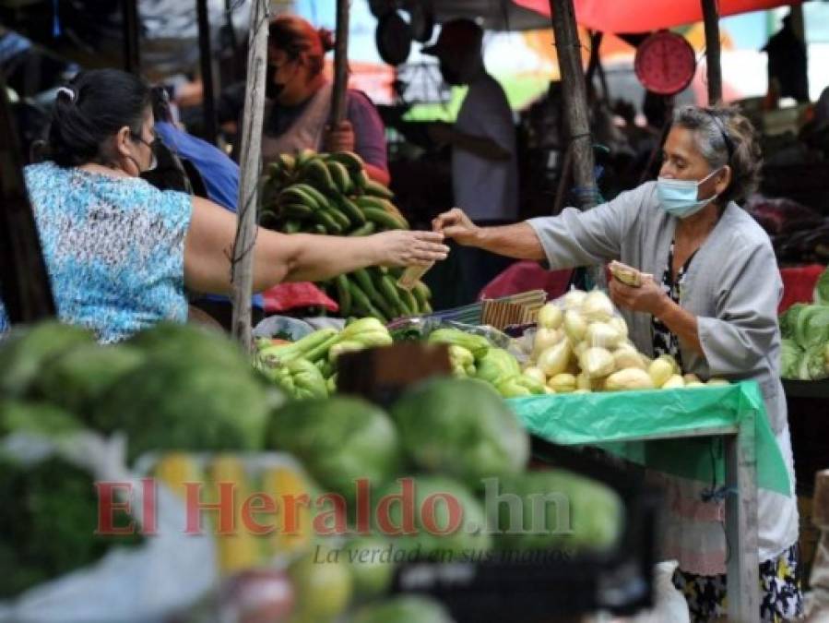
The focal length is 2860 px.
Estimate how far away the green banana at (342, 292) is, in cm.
1085.2
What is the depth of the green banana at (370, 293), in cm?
1090.6
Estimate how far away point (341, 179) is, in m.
11.242
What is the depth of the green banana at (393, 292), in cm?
1087.5
